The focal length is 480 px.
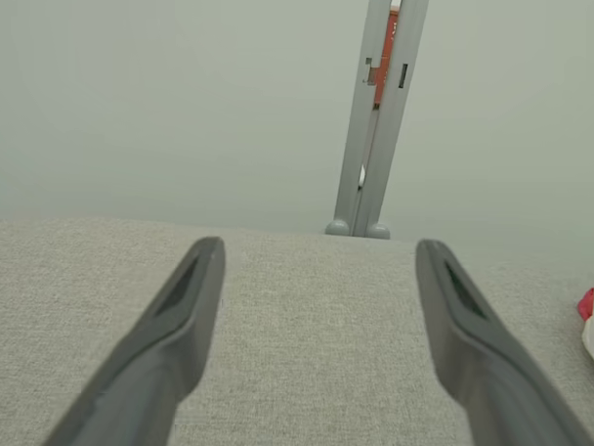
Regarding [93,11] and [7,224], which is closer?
[7,224]

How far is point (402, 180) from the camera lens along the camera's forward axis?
0.773 m

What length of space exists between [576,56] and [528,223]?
0.909ft

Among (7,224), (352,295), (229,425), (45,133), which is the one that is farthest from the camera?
(45,133)

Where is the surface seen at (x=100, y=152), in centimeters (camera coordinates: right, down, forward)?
(-29.9, -10.8, 72.7)

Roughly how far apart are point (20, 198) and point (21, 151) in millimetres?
79

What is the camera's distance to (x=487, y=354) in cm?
7.4

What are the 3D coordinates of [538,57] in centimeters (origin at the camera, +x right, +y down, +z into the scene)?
(35.4, -24.3, 69.4)

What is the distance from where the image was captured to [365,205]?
0.794m

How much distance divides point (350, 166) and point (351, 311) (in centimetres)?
44.6

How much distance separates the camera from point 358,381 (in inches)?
11.10

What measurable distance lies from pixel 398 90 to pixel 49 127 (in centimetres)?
52.1

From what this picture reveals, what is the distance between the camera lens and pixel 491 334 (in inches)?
3.05

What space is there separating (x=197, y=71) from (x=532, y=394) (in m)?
0.685

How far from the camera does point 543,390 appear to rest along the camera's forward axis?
6.8 cm

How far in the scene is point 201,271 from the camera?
92mm

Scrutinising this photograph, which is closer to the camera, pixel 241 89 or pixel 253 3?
pixel 253 3

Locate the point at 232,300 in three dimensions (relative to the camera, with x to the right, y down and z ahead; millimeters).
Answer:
(-46, 55, 340)

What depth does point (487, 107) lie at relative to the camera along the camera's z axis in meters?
0.724

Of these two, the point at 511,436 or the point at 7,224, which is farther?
the point at 7,224

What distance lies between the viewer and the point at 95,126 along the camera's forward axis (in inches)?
28.01

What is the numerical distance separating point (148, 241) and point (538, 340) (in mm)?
321

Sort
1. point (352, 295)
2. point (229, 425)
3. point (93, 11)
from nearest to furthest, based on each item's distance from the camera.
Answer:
point (229, 425) < point (352, 295) < point (93, 11)
